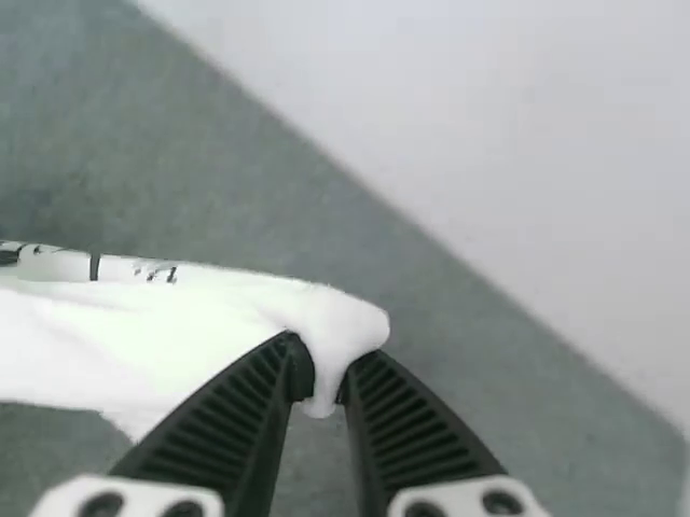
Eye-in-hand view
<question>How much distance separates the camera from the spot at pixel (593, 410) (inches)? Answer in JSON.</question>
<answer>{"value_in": 19.8}</answer>
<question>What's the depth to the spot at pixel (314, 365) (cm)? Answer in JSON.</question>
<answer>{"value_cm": 12.3}</answer>
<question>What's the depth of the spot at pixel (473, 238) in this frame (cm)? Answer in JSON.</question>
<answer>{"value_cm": 46.2}</answer>
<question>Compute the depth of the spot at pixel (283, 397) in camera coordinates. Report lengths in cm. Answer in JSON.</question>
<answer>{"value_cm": 10.7}</answer>
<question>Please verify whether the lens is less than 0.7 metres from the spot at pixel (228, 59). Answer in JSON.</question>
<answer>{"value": true}</answer>
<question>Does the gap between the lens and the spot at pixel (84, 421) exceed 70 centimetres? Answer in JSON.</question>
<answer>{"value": false}</answer>
